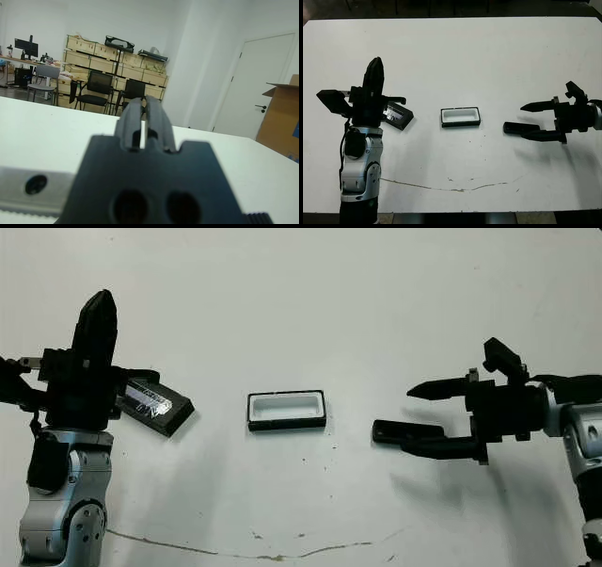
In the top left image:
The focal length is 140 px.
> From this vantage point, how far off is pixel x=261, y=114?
Estimated at 206.6 centimetres.
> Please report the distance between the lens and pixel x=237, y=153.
Around 55.7 centimetres.
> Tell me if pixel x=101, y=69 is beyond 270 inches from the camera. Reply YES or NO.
NO
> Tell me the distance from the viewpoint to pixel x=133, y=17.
About 292.6 centimetres from the camera.
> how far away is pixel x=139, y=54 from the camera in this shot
286.6 centimetres or so.
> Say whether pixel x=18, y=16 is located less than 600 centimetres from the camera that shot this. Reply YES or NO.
YES
